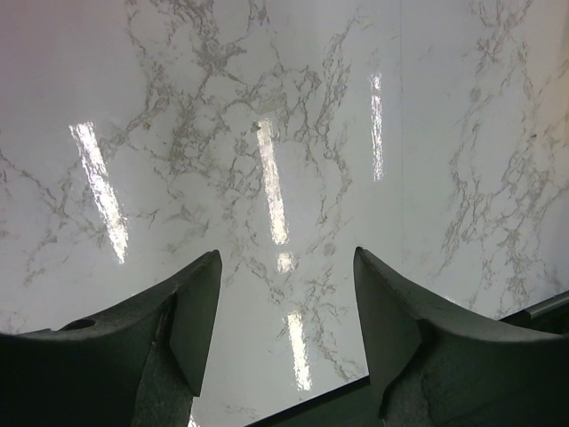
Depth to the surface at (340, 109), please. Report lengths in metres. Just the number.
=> 0.275
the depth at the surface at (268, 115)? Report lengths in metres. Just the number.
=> 0.256
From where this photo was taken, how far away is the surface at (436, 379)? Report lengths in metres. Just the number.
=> 0.067
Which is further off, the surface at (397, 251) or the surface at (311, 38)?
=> surface at (397, 251)
